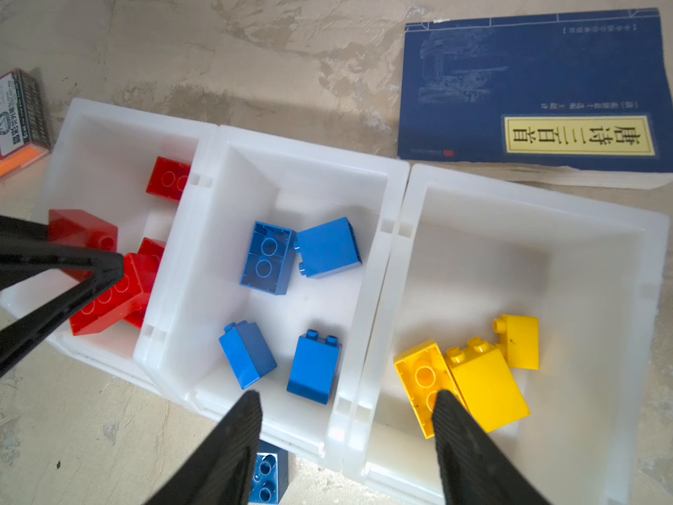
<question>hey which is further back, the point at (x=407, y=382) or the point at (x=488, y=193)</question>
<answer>The point at (x=407, y=382), it's more distant.</answer>
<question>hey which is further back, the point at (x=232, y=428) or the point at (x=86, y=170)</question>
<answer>The point at (x=86, y=170), it's more distant.</answer>
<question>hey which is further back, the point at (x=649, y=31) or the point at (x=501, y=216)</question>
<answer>The point at (x=649, y=31), it's more distant.</answer>
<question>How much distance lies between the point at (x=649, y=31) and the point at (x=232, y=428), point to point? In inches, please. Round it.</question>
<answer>roughly 14 inches</answer>
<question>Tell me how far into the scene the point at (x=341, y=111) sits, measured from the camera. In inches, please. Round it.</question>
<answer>10 inches from the camera.</answer>
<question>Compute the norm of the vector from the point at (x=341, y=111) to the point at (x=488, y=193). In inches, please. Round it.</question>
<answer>About 6 inches.</answer>
